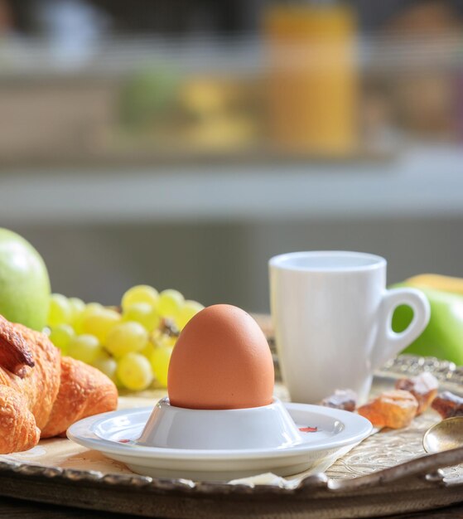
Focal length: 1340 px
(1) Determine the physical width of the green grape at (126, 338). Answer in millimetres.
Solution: 16 millimeters
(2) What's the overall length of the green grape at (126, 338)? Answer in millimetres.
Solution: 23 millimeters
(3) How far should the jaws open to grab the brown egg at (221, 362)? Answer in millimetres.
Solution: 44 millimeters
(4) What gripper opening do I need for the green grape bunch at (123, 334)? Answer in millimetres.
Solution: 71 millimeters
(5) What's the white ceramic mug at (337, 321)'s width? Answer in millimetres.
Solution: 73 millimeters
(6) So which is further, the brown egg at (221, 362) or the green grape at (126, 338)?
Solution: the green grape
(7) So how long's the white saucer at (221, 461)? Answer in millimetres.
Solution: 117 millimeters
